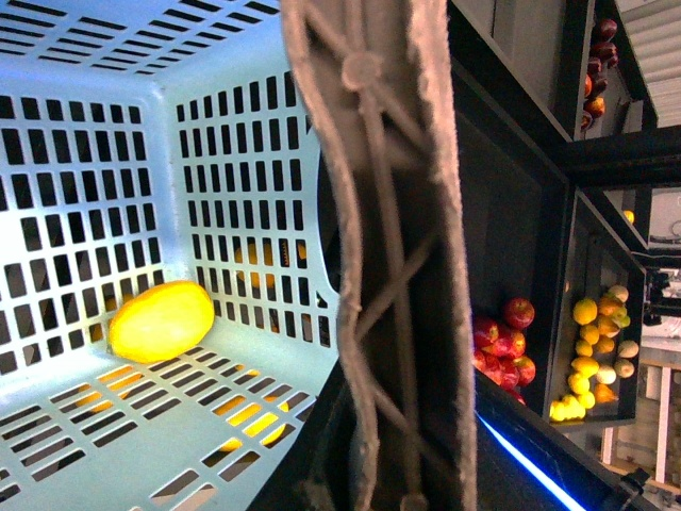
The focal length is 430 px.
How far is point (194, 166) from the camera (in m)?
0.32
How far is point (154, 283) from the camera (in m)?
0.33
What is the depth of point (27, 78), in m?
0.25
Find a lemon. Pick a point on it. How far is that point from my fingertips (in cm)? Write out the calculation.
Where the fingertips would meet: at (377, 350), depth ≈ 10.2 cm
Lemon: at (161, 320), depth ≈ 30.9 cm
Ahead = object depth - fingertip depth = 30.9 - 10.2 = 20.7 cm
Right of the fingertips ≈ -14.0 cm
Down from the fingertips ≈ 2.2 cm
Total distance = √(ahead² + right² + down²) = √(20.7² + (-14.0)² + 2.2²) = 25.1 cm
